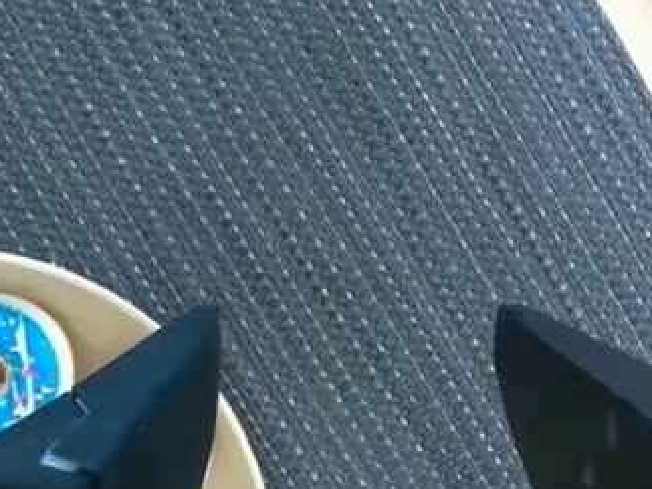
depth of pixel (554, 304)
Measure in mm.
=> Pixel (554, 304) sits about 231mm away.
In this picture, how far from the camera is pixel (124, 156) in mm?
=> 220mm or so.
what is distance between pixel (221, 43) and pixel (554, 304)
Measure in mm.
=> My estimate is 145mm.
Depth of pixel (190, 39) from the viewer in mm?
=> 221mm or so.
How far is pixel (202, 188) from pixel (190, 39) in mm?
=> Just about 51mm.
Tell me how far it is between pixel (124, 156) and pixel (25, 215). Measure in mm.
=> 38mm or so.
